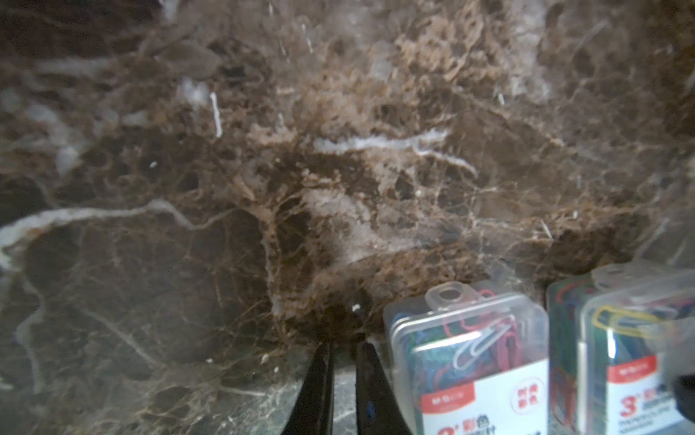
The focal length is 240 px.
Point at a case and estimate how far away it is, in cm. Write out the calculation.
Pixel: (467, 337)
Edge pixels: (391, 358), (547, 358)
Size in pixels = 547 - 391 = 156 px
Actual size ≈ 5.2 cm
Depth = focal length · actual size / size in pixels = 240 · 5.2 / 156 = 8.0 cm
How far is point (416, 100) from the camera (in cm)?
8.4
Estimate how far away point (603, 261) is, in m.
0.10
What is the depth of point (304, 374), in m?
0.10
